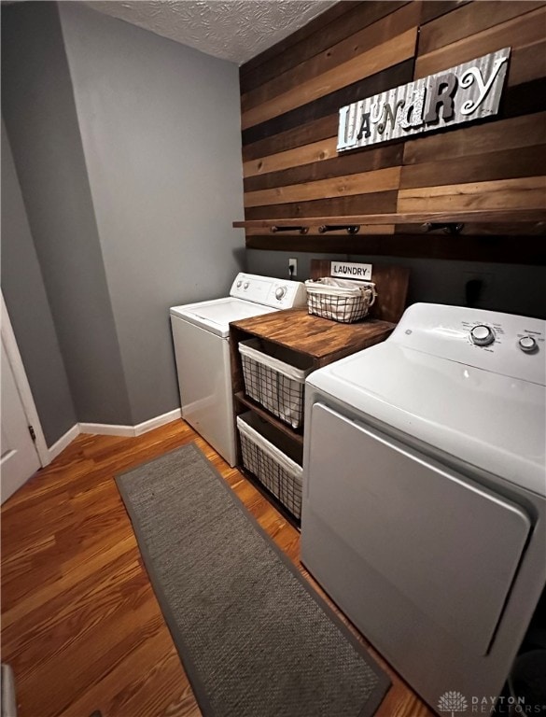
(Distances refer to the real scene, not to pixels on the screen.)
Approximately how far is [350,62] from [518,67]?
2.49 ft

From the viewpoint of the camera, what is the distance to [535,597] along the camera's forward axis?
2.05 ft

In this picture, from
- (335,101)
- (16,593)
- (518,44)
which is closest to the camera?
(518,44)

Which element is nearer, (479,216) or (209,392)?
(479,216)

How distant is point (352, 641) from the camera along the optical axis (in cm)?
110

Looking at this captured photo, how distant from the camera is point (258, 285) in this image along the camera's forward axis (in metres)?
2.11

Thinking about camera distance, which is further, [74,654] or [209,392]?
[209,392]

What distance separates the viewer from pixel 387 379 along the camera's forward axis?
0.96 meters

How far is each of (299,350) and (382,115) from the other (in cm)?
113

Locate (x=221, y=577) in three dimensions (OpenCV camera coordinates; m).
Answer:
(-0.21, 0.92, 1.30)

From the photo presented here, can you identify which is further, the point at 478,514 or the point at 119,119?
the point at 119,119

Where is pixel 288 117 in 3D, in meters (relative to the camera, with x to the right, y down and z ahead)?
(0.09, -1.42, 1.82)

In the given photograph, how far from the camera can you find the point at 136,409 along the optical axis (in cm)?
214

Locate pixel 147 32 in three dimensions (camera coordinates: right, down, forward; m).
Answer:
(-0.67, -1.72, 1.64)

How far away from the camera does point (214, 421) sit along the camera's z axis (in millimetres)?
1916

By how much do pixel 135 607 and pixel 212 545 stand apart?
353 mm

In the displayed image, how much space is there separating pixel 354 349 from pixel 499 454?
2.22ft

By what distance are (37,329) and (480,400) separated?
2.22 meters

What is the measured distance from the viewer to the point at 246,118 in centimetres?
210

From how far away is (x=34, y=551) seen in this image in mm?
1427

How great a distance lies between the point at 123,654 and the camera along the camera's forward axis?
1082 millimetres

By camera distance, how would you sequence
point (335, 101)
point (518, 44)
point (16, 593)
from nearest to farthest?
point (518, 44)
point (16, 593)
point (335, 101)

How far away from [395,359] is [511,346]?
0.35 meters
